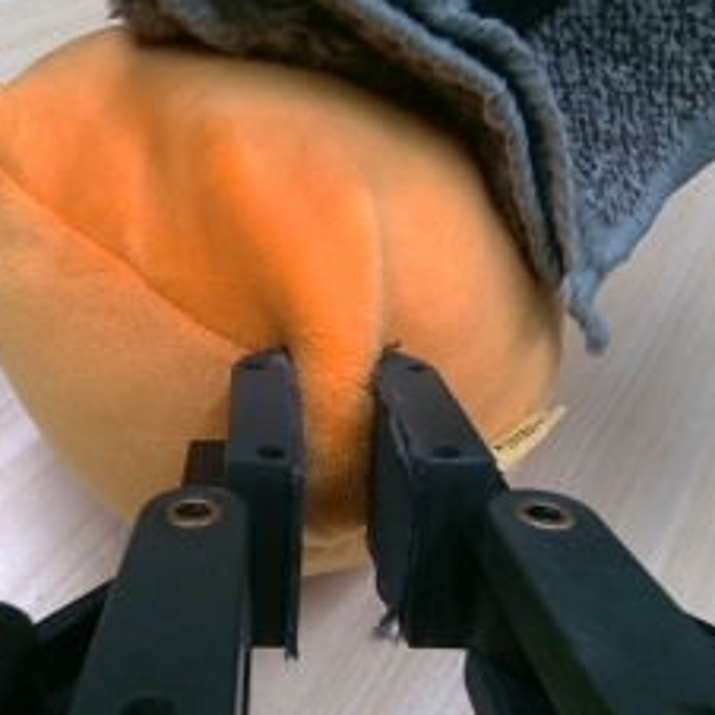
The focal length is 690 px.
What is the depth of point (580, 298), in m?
0.131
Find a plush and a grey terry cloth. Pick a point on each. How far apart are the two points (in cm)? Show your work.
Plush: at (207, 207), depth ≈ 11.4 cm
Grey terry cloth: at (602, 90), depth ≈ 12.4 cm
Difference across the image ≈ 7.5 cm
Depth difference = 12.4 - 11.4 = 1.0 cm
Straight-line distance = sqrt(difference across the image^2 + depth difference^2) = sqrt(7.5^2 + 1.0^2) = 7.6 cm
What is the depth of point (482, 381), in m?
0.114
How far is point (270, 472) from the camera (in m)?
0.076
